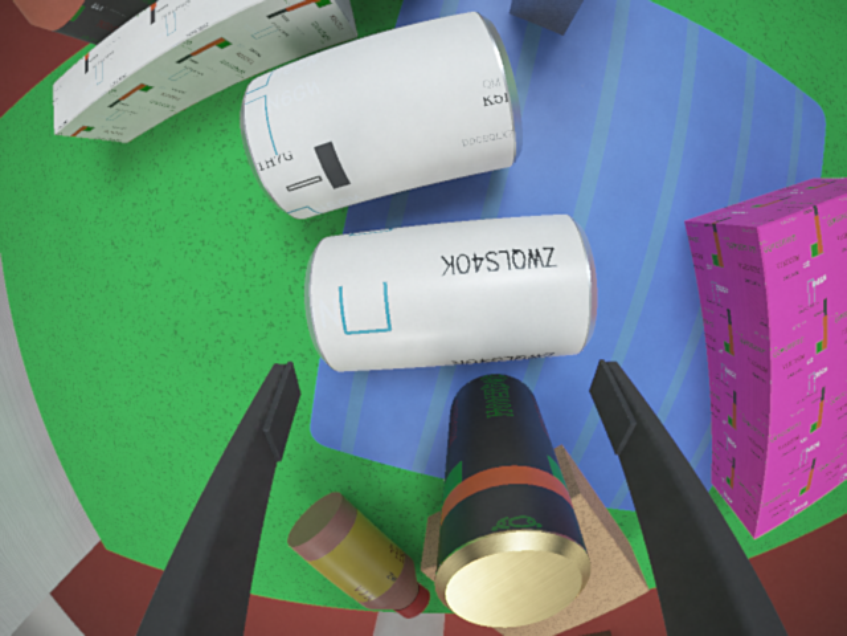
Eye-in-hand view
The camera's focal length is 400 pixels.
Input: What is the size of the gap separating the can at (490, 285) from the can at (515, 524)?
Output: 2.1 centimetres
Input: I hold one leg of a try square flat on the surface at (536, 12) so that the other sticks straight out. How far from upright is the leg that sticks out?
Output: 90 deg
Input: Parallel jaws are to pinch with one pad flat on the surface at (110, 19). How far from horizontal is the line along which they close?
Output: 0 deg
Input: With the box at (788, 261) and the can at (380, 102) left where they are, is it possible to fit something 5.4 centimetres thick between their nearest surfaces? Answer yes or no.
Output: yes
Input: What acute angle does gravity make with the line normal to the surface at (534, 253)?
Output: 35 deg
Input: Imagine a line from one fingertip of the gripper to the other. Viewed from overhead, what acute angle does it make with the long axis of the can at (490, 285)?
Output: 6 deg
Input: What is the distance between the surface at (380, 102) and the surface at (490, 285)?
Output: 8.1 centimetres
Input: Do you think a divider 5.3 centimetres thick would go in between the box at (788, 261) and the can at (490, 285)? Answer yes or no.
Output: yes
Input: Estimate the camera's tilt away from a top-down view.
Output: 15 deg
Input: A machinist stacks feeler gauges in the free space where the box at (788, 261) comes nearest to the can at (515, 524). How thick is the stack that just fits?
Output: 11.9 centimetres
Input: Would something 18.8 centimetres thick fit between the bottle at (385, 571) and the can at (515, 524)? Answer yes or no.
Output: no
